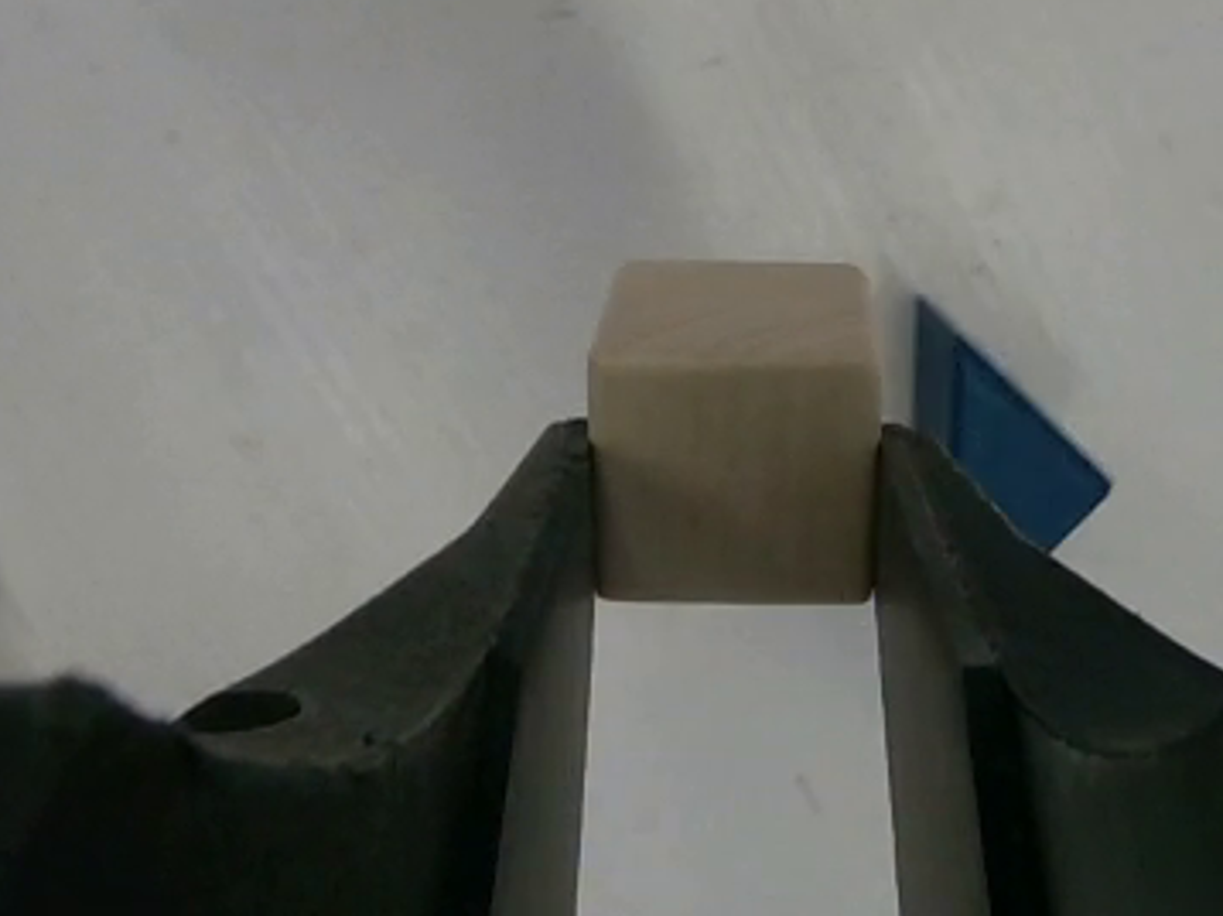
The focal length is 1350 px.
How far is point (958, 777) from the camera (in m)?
0.071
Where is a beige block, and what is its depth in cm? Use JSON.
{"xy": [729, 367], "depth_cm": 13.1}
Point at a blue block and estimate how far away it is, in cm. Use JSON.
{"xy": [1033, 476], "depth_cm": 22.9}
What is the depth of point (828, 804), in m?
0.267
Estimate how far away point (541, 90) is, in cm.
23.0
